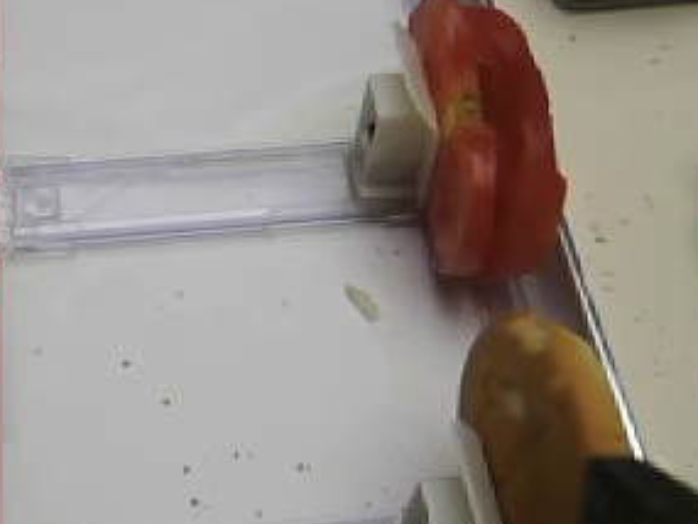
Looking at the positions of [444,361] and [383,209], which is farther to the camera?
[383,209]

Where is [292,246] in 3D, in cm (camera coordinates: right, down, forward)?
(-1.9, -0.5, 40.0)

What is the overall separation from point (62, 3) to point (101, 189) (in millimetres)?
93

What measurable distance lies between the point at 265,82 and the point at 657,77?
141 millimetres

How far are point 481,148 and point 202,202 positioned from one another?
100 millimetres

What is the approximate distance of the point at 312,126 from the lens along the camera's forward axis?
43.0 centimetres

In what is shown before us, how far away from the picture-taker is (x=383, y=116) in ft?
1.24

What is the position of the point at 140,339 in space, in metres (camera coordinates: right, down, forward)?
(-0.065, 0.024, 0.374)

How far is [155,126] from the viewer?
0.42 m

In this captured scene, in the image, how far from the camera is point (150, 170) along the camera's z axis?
0.41 m

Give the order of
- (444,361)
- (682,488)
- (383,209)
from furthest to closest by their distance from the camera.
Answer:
(383,209), (444,361), (682,488)

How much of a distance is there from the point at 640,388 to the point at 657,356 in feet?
0.04

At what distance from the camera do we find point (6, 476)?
343 mm

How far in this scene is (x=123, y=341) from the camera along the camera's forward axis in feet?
1.22

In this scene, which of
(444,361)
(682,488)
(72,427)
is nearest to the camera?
(682,488)

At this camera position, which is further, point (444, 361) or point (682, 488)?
point (444, 361)

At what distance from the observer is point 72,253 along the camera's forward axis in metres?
0.39

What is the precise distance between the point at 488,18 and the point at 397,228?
0.07m

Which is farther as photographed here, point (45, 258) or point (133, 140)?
point (133, 140)

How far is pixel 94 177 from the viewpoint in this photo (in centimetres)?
40.7

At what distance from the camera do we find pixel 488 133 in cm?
36.3

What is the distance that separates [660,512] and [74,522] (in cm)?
25.9

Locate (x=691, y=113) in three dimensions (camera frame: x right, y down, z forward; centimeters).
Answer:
(12.0, -5.2, 44.7)
